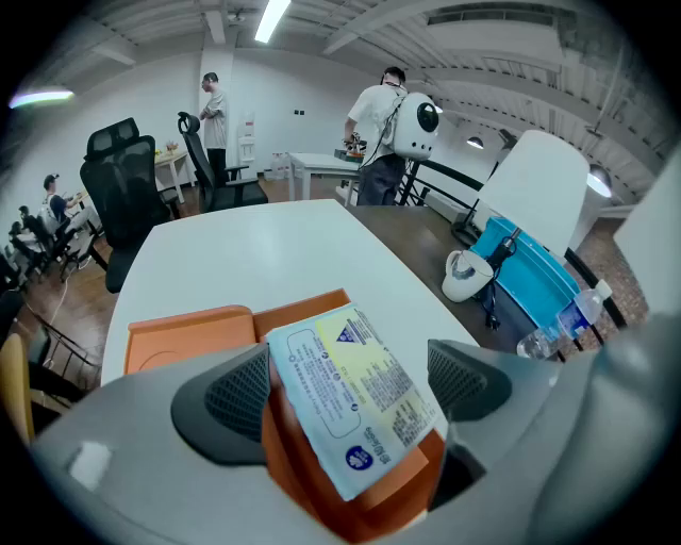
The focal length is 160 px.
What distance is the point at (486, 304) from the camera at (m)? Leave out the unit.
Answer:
0.278
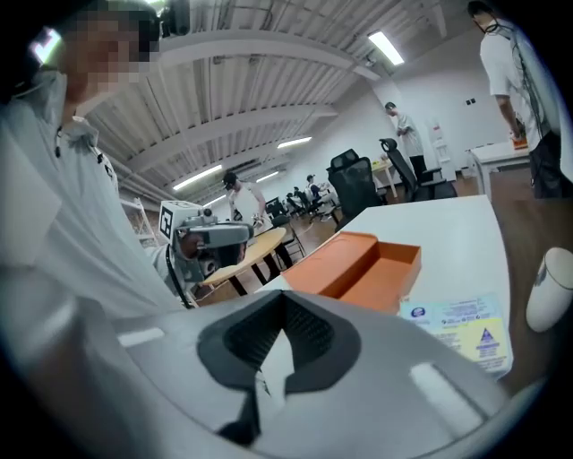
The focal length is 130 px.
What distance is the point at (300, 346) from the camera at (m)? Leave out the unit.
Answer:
0.081
